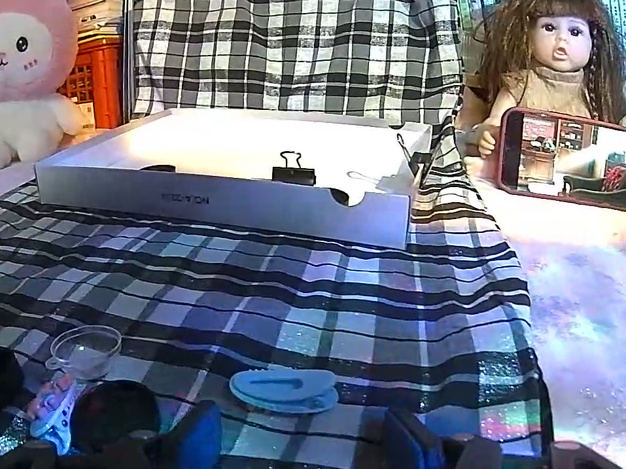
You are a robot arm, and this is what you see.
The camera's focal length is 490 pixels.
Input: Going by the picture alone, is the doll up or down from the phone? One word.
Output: up
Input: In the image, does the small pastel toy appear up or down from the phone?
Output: down
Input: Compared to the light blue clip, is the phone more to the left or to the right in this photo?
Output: right
